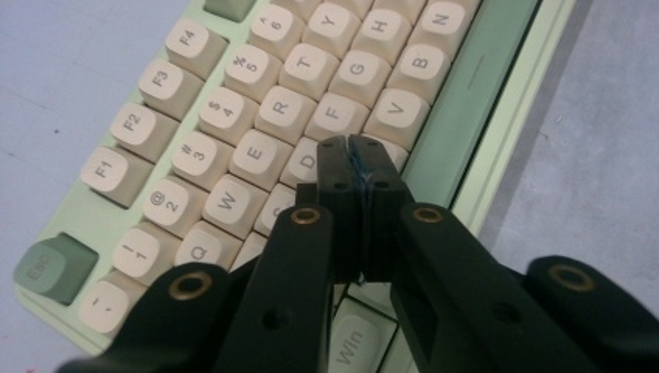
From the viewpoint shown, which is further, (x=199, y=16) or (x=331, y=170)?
(x=199, y=16)

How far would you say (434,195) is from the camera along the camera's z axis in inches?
4.09

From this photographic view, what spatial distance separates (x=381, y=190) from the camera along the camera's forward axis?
0.08 m

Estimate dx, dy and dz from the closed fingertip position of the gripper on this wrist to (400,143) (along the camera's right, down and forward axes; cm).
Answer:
(1.8, -1.0, 0.3)

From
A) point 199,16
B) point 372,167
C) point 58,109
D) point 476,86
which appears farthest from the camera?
point 58,109

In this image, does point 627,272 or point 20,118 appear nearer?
point 627,272

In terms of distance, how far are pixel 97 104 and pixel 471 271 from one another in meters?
0.20

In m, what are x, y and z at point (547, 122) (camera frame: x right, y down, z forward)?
(0.084, -0.025, 0.130)

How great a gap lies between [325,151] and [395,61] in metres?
0.05

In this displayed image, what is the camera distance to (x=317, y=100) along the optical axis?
0.12 m

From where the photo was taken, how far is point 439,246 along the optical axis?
2.64 inches

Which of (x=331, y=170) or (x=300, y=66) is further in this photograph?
(x=300, y=66)

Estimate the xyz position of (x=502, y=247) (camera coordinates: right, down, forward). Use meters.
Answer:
(0.062, 0.022, 0.121)

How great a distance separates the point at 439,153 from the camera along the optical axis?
0.11 m

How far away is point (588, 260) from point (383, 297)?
0.08 m

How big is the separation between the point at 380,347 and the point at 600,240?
0.09m

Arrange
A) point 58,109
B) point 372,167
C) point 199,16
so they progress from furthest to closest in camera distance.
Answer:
point 58,109 > point 199,16 > point 372,167

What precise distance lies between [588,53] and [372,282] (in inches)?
5.07

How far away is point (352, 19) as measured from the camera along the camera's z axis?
0.12 meters

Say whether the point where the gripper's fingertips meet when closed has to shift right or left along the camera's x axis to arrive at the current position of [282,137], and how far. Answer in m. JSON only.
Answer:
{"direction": "left", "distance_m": 0.022}

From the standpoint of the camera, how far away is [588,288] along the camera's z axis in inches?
2.33

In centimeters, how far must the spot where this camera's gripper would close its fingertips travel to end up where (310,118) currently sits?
2.5

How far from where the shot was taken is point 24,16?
21.0 centimetres

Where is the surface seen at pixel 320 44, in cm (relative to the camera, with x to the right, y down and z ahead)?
(-0.3, -5.3, 12.4)

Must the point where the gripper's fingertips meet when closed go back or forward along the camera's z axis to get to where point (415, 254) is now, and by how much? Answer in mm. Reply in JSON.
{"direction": "back", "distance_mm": 39}

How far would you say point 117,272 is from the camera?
0.367ft

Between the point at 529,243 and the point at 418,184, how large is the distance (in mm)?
50
